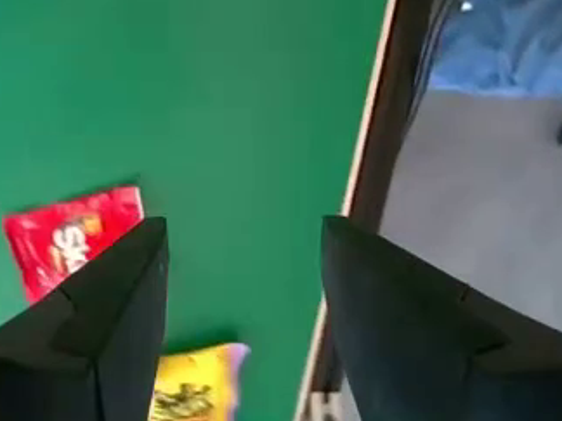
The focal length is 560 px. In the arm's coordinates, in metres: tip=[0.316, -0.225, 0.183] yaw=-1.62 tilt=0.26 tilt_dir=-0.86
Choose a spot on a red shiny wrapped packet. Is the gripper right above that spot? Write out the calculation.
Red shiny wrapped packet: pixel (70, 238)
Where the gripper would land: (152, 121)
Gap right in the picture ≈ -0.045 m
Gap up in the picture ≈ -0.060 m
Picture right, in the arm's axes = (cos(yaw), sin(yaw)) = (cos(-1.62), sin(-1.62)) = (-0.049, -0.999)
Picture up, in the arm's axes = (-sin(yaw), cos(yaw)) = (0.999, -0.049)
Move = gap right × picture right + gap up × picture up = -0.045 × (-0.049, -0.999) + (-0.060) × (0.999, -0.049) = (-0.058, 0.048) m
Goal = tip + move = (0.316, -0.225) + (-0.058, 0.048) = (0.258, -0.177) m
Distance to move = √((-0.058)² + 0.048²) = 0.075 m
Lined up (within 0.02 m)? 0.075 ≥ 0.02, so no
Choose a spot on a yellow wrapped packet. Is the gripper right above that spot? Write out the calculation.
Yellow wrapped packet: pixel (195, 399)
Where the gripper would land: (152, 121)
Gap right in the picture ≈ 0.020 m
Gap up in the picture ≈ -0.155 m
Picture right, in the arm's axes = (cos(yaw), sin(yaw)) = (cos(-1.62), sin(-1.62)) = (-0.049, -0.999)
Picture up, in the arm's axes = (-sin(yaw), cos(yaw)) = (0.999, -0.049)
Move = gap right × picture right + gap up × picture up = 0.020 × (-0.049, -0.999) + (-0.155) × (0.999, -0.049) = (-0.156, -0.012) m
Goal = tip + move = (0.316, -0.225) + (-0.156, -0.012) = (0.160, -0.237) m
Distance to move = √((-0.156)² + (-0.012)²) = 0.156 m
Lined up (within 0.02 m)? 0.156 ≥ 0.02, so no
